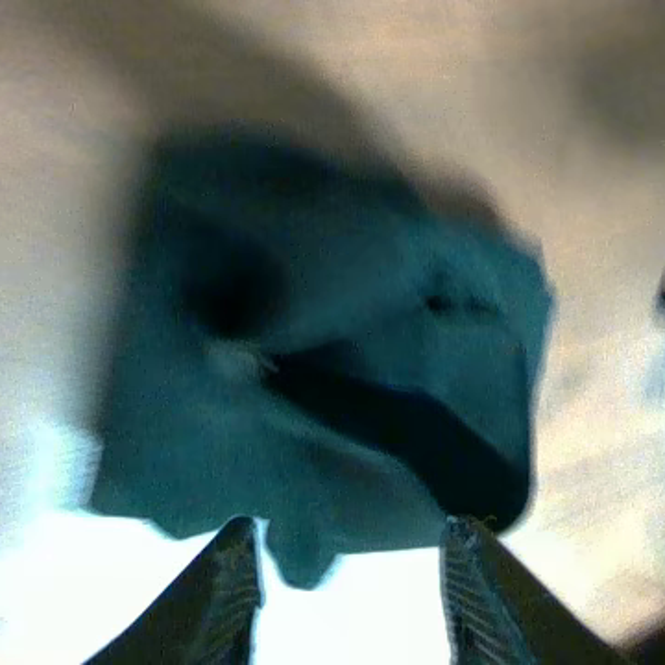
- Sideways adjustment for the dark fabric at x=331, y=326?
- 0.4 in left
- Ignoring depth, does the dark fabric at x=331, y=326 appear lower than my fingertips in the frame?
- No
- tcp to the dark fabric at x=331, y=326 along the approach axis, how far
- About 6.9 in
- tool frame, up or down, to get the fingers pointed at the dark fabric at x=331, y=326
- Down
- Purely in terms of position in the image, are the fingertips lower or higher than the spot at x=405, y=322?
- Lower
